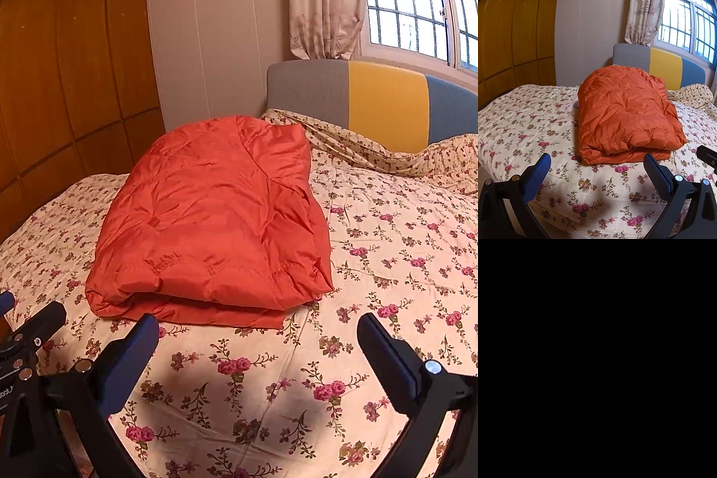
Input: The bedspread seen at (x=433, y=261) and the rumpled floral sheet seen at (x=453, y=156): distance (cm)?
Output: My estimate is 84.2 cm.
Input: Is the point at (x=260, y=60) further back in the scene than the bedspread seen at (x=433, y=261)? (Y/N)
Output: Y
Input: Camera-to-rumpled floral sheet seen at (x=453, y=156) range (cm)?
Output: Roughly 68.6 cm.
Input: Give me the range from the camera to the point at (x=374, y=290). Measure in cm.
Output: Approximately 26.4 cm.
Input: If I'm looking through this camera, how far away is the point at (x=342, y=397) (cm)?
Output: Estimated at 16.9 cm.
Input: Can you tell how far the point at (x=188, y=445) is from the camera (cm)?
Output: The point at (x=188, y=445) sits about 14.9 cm away.
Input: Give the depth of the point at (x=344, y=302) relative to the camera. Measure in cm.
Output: I'd estimate 26.0 cm.
